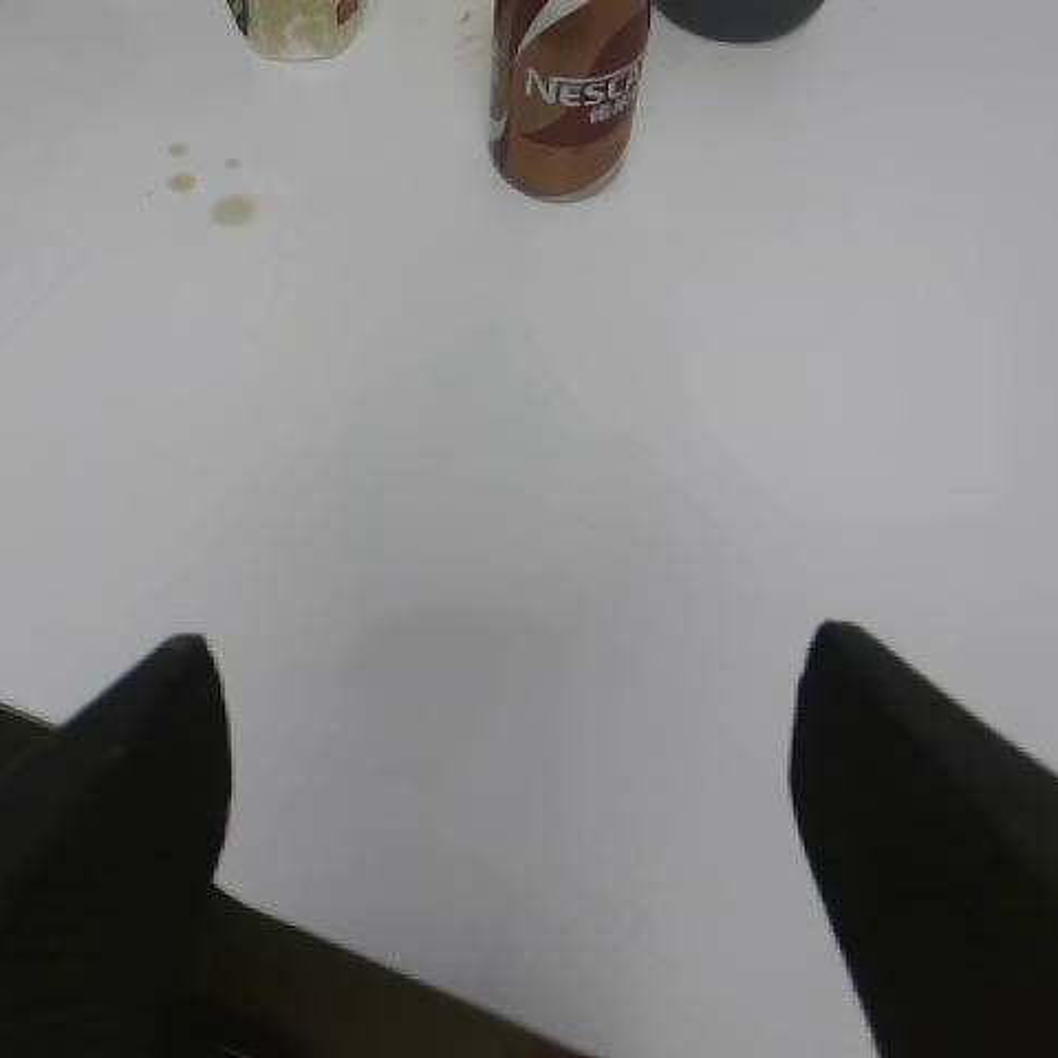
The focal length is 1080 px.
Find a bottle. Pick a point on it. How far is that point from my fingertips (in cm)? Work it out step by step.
Where the fingertips would meet: at (518, 715), depth ≈ 12.1 cm
Bottle: at (565, 54), depth ≈ 37.9 cm
Ahead = object depth − fingertip depth = 37.9 − 12.1 = 25.8 cm
Right of the fingertips ≈ 1.4 cm
Down from the fingertips ≈ -17.7 cm
Straight-line distance = √(ahead² + right² + down²) = √(25.8² + 1.4² + (-17.7)²) = 31.3 cm
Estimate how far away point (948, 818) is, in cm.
8.5
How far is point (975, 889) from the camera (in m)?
0.080
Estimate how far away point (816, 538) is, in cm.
37.0
